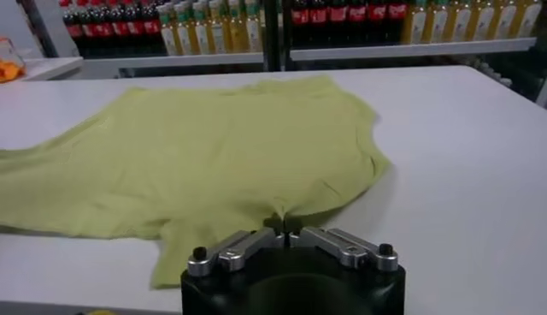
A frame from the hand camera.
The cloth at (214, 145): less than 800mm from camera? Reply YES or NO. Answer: YES
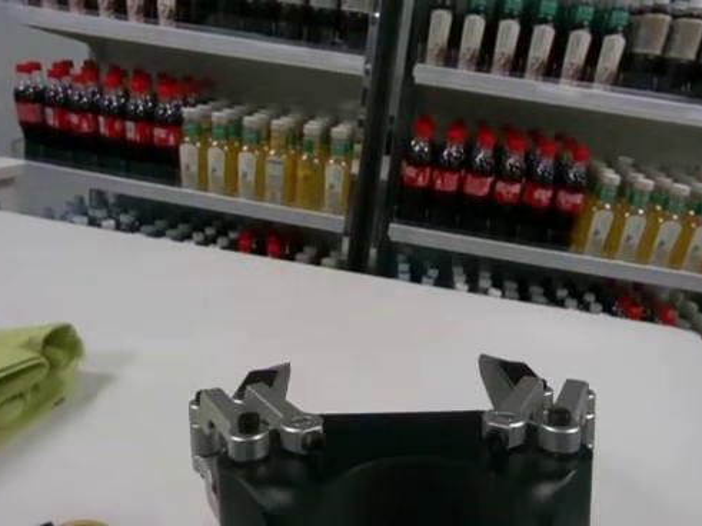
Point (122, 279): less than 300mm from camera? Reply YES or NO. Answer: NO
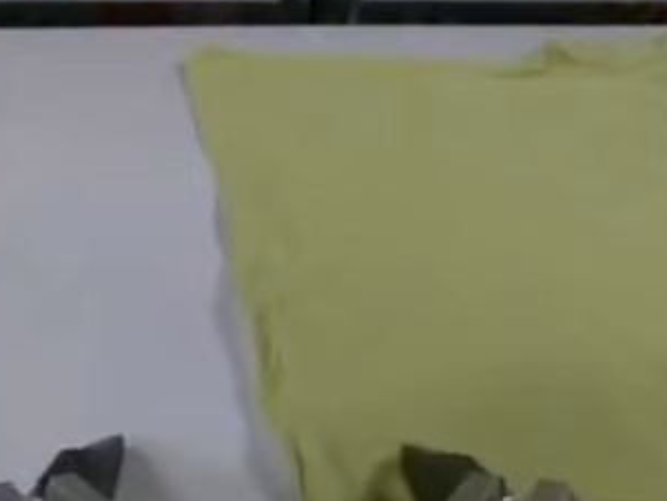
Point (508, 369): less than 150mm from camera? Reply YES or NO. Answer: NO
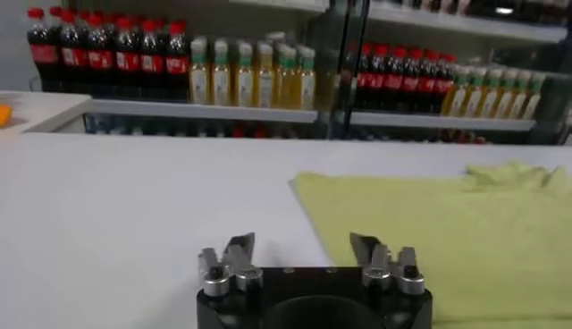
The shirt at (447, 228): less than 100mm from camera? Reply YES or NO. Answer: NO
